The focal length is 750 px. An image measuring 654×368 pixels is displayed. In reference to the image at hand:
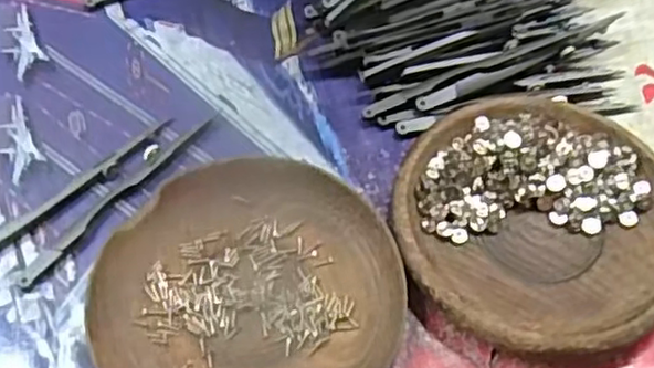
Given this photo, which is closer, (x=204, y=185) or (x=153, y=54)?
(x=204, y=185)

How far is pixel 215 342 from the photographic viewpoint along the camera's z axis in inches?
11.22

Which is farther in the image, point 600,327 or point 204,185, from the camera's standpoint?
point 204,185

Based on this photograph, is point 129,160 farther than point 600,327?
Yes

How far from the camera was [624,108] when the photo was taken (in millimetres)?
334

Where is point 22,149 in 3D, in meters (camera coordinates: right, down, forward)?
(-0.132, -0.015, 0.335)

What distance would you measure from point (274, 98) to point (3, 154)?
11.9cm

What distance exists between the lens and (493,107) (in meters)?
0.321

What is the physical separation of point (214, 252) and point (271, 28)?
0.122 m

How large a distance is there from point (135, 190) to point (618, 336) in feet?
0.656

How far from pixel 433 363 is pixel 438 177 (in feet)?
0.241

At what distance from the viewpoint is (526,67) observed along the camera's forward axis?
1.104ft

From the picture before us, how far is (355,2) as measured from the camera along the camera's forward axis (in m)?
0.334

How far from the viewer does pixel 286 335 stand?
0.933ft

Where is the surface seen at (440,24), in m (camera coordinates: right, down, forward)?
(0.051, -0.071, 0.336)

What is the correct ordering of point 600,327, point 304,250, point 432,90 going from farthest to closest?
point 432,90, point 304,250, point 600,327

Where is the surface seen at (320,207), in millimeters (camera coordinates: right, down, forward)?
(-2, 9, 307)

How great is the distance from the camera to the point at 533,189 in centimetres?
30.4

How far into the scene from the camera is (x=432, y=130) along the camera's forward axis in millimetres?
313

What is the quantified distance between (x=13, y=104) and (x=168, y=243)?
10.6cm

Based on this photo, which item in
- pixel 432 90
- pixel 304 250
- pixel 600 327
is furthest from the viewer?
pixel 432 90

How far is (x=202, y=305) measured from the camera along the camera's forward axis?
29.1cm

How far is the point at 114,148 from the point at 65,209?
0.110 ft
